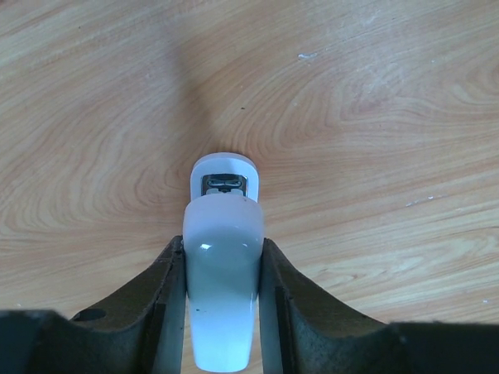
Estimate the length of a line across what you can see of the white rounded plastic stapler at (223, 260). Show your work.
Real size ≈ 9.7 cm
Edges: (223, 153), (223, 371)
Size in the image = 371 - 153 = 218 px
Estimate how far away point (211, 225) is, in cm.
11.7
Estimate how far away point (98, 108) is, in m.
0.15
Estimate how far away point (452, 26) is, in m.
0.13
